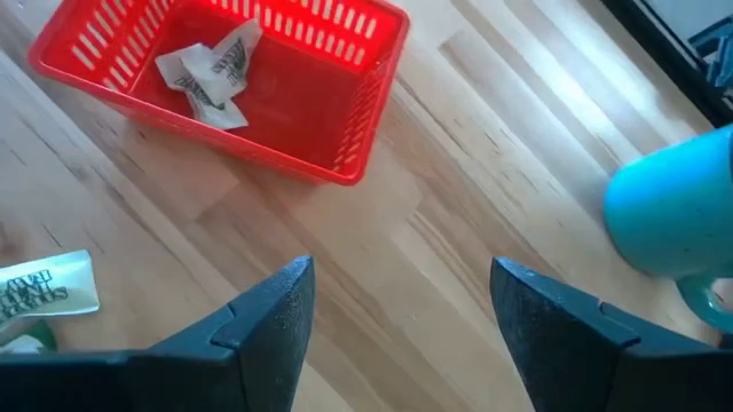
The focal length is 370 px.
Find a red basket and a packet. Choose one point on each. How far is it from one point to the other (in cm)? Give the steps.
Red basket: at (312, 101), depth ≈ 24.5 cm
Packet: at (218, 66), depth ≈ 22.1 cm
Difference in the image plane ≈ 5.4 cm
Depth difference = 24.5 − 22.1 = 2.4 cm
Total distance = √(difference in the image plane² + depth difference²) = √(5.4² + 2.4²) = 5.9 cm
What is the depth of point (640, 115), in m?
0.332
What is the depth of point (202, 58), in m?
0.221
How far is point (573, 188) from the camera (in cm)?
29.3
